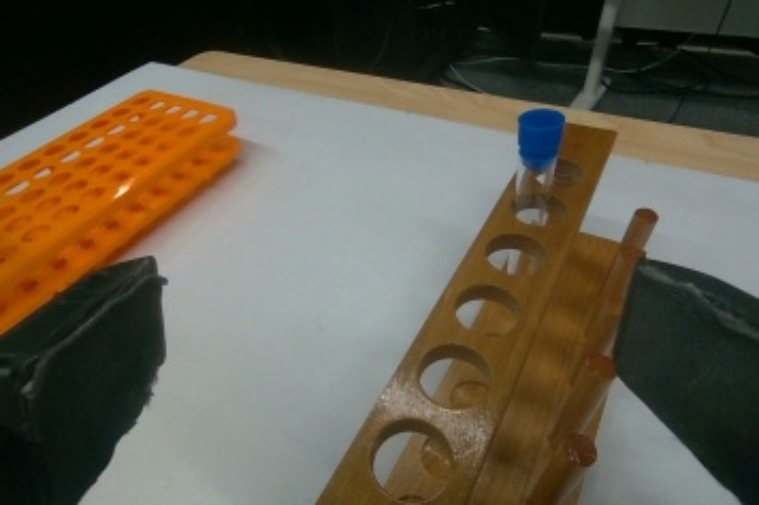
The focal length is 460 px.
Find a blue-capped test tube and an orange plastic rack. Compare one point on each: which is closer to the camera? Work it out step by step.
Blue-capped test tube: pixel (540, 122), depth ≈ 17.0 cm
Orange plastic rack: pixel (41, 222), depth ≈ 30.4 cm
Comparison: 17.0 < 30.4
Closer: blue-capped test tube
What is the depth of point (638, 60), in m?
1.685
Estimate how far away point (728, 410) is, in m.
0.065
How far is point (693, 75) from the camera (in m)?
1.590
